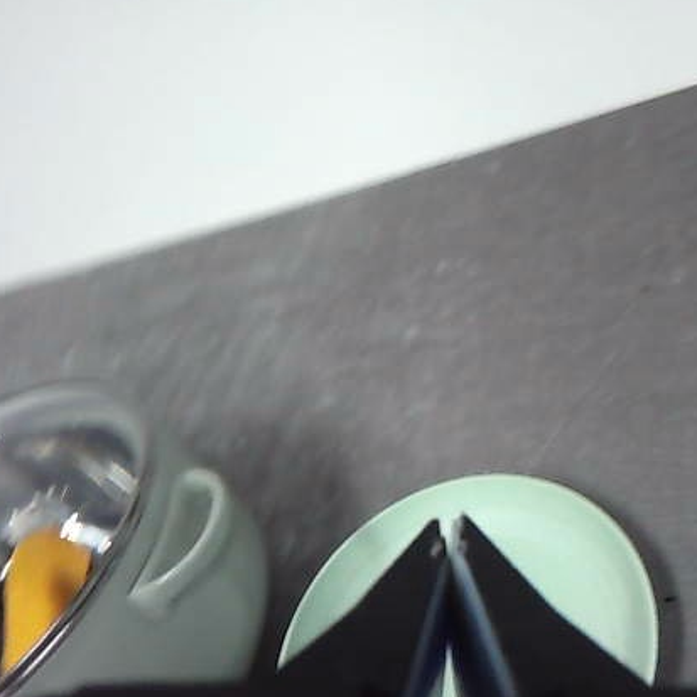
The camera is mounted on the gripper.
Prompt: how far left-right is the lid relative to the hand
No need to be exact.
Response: left: 10 inches

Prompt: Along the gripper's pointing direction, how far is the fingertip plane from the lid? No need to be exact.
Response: 13 inches

